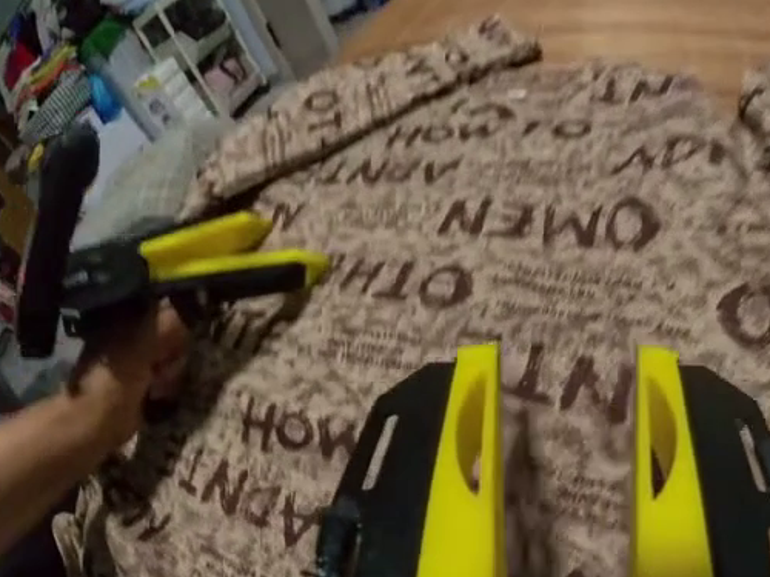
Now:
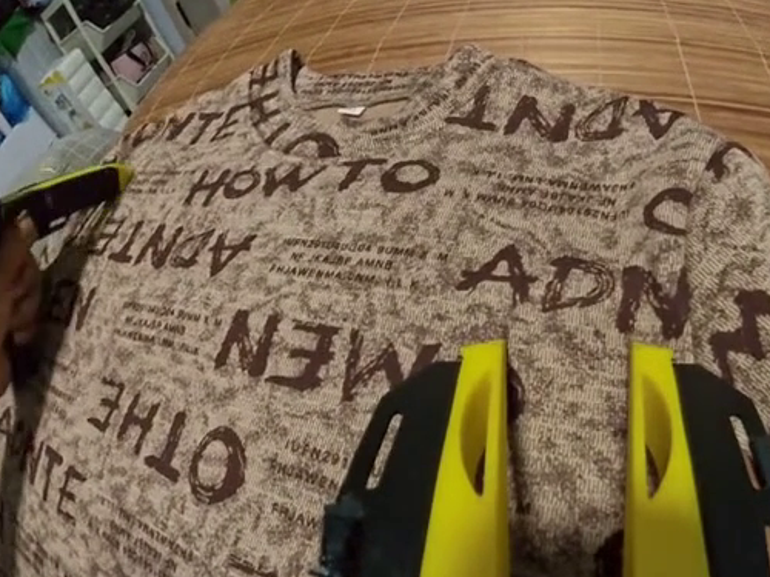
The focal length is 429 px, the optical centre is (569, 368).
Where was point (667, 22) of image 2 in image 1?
[721, 40]
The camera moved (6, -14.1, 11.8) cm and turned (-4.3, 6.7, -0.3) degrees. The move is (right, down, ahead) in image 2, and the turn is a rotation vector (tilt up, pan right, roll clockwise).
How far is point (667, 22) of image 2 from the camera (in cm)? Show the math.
Same point in image 1: (721, 40)
Lens distortion: too large to triangulate
Estimated depth ≈ 32.9 cm
